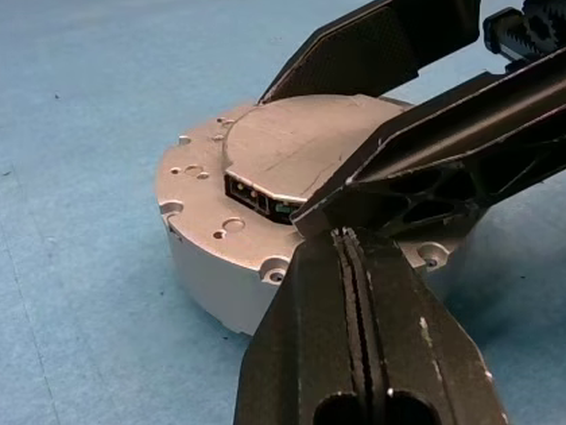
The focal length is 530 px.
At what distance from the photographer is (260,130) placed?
0.142 meters

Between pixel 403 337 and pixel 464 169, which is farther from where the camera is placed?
pixel 464 169

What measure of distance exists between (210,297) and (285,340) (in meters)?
0.062

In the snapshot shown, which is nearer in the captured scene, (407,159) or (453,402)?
(453,402)

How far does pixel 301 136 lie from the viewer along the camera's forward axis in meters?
0.137

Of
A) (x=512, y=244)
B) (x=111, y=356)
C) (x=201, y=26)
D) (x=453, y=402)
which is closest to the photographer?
(x=453, y=402)

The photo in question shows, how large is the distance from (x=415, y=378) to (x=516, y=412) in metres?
0.078

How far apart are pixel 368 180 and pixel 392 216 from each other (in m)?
0.011

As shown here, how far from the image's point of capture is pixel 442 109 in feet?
0.329

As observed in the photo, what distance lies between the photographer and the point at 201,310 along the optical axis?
15.6 cm

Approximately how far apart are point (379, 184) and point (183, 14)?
314 mm

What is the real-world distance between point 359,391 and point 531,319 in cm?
10.5

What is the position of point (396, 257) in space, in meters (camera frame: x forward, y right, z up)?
(0.084, 0.018, -0.007)

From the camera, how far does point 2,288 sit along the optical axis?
0.547 feet

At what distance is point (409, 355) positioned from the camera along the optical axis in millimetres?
65

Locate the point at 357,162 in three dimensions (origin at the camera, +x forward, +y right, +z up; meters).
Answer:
(0.105, 0.015, 0.010)

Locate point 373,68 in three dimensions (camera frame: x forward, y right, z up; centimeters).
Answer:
(15.3, 2.7, 4.3)

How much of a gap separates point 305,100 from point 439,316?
9.3 centimetres

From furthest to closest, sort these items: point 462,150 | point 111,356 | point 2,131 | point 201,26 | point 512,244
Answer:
point 201,26
point 2,131
point 512,244
point 111,356
point 462,150

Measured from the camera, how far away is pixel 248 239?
4.67 inches

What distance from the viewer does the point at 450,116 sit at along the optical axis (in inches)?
3.95

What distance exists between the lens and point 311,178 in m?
0.123

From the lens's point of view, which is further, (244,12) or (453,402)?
(244,12)
